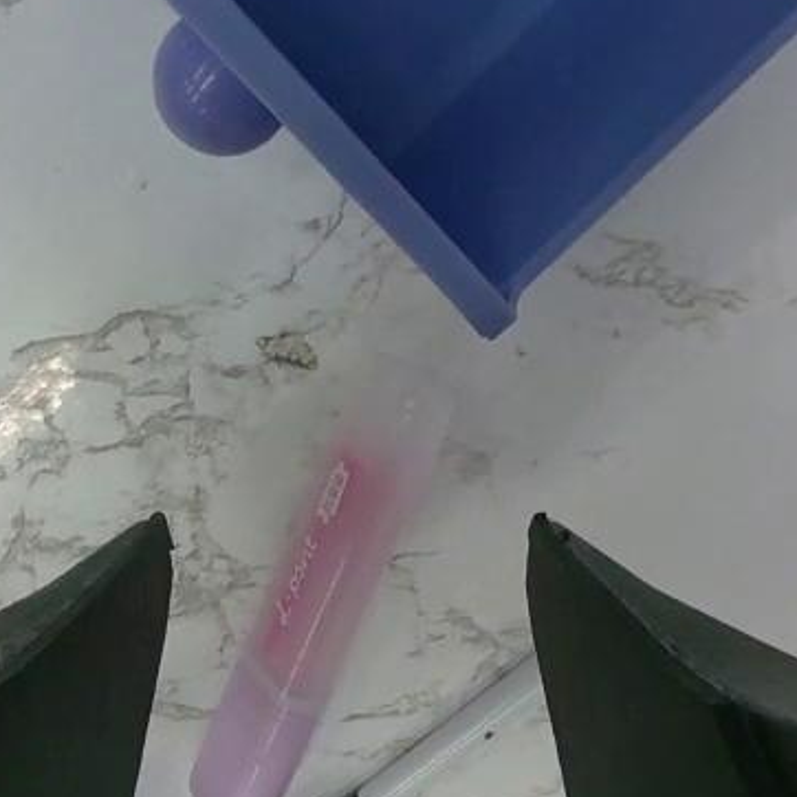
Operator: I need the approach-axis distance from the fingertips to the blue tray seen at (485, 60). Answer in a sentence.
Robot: The axial distance from the jaws to the blue tray is 2.7 inches.
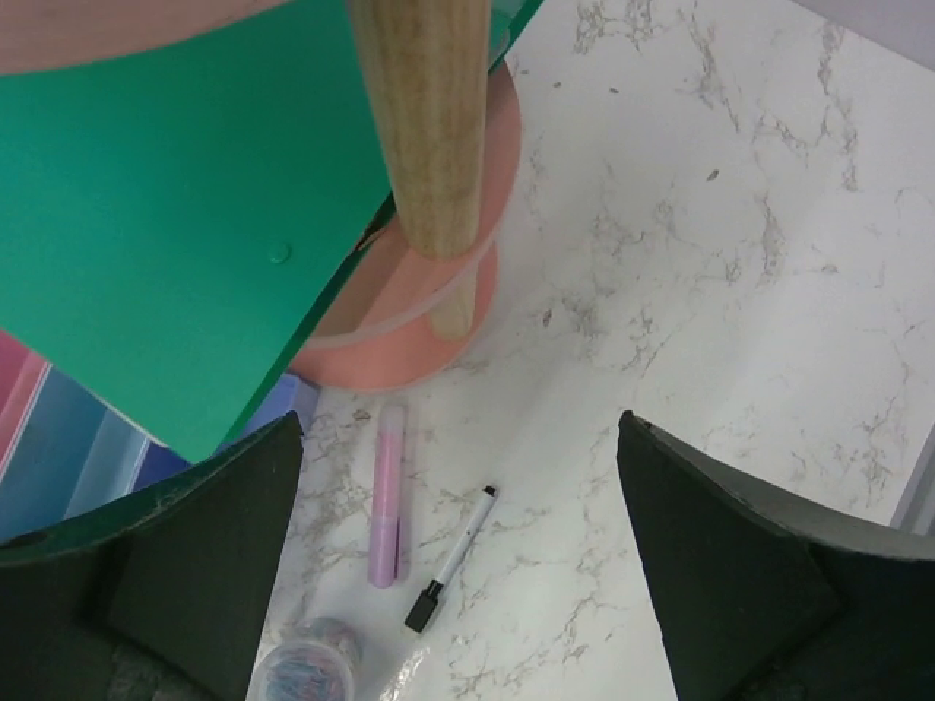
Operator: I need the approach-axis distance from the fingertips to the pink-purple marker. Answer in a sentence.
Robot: The axial distance from the jaws to the pink-purple marker is 4.2 inches.
